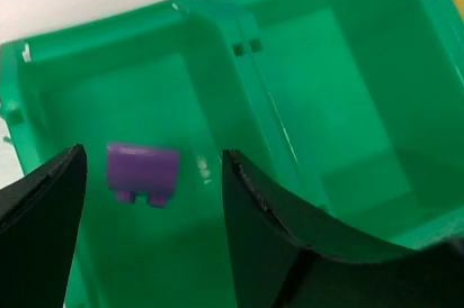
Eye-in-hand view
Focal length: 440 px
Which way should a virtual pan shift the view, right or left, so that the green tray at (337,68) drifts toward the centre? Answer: Right.
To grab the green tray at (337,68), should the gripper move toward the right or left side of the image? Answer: Right.
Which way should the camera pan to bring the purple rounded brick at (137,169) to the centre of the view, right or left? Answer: Left.
